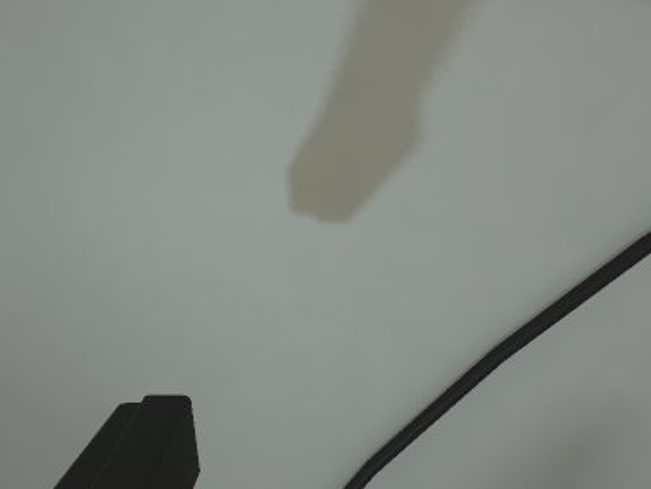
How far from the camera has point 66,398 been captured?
0.511ft

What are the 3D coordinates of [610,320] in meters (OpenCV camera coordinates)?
(0.052, 0.014, 0.132)

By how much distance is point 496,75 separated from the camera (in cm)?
11.6

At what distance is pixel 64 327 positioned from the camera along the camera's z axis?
148 millimetres

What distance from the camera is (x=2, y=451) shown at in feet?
0.538

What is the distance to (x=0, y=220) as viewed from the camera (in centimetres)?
14.0

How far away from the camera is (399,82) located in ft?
0.389

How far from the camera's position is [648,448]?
0.470 feet

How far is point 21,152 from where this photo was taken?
0.134 meters

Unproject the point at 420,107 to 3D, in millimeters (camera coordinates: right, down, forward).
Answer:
(16, -22, 120)

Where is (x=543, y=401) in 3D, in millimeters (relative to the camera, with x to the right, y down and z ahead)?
(42, 30, 142)

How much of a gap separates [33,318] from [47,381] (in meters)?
0.014

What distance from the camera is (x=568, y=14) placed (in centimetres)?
11.0
